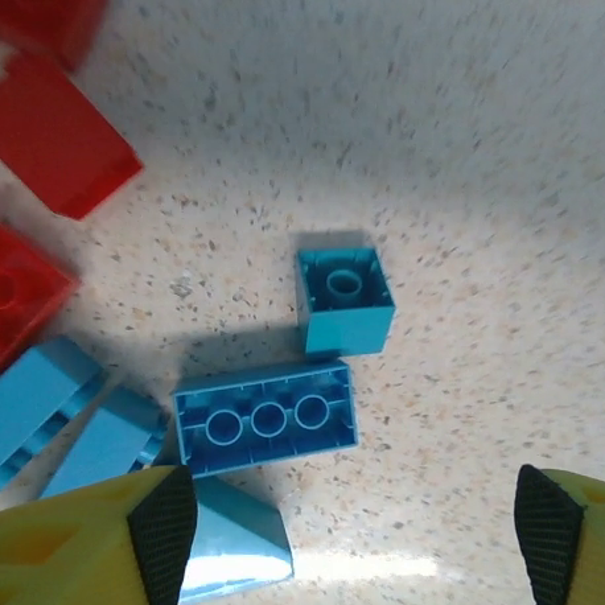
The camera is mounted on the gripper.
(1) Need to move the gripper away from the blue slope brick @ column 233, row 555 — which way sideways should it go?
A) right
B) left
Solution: A
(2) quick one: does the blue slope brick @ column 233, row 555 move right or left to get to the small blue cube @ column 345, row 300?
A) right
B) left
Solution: A
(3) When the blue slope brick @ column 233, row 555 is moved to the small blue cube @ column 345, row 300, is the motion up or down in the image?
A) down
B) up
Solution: B
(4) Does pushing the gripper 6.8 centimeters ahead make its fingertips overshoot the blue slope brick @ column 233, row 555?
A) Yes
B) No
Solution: A
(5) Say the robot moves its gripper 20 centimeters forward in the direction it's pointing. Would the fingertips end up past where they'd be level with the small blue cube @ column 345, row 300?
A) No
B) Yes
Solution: B
